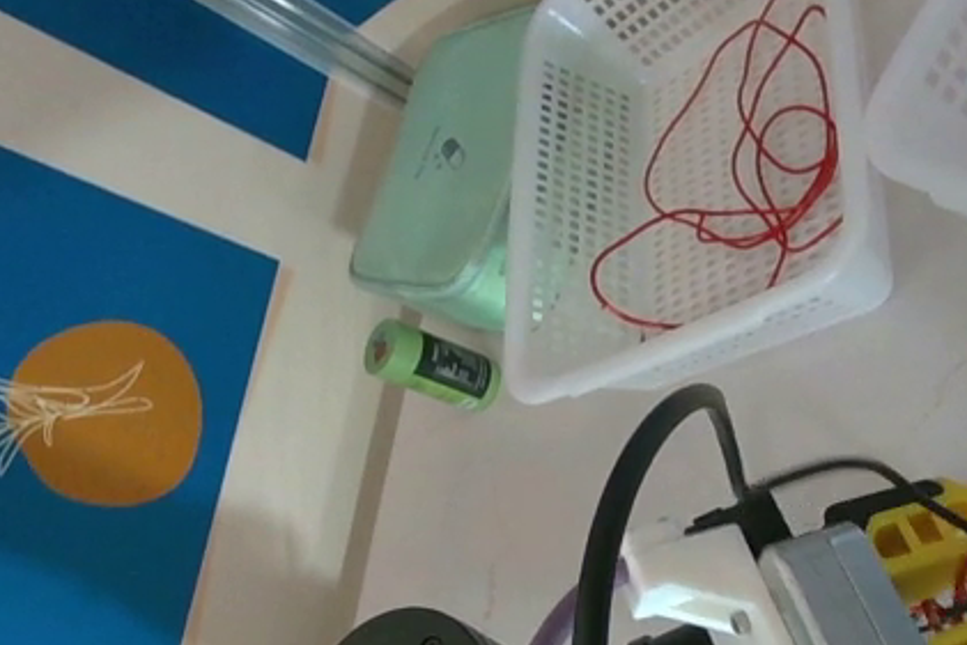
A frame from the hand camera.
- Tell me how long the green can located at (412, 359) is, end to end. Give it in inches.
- around 4.6 inches
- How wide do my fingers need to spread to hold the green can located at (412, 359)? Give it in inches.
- around 1.9 inches
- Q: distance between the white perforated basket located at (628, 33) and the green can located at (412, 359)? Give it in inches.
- around 12.0 inches
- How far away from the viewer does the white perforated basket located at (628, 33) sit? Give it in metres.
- around 0.697 metres
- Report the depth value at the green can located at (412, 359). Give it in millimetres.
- around 723 millimetres
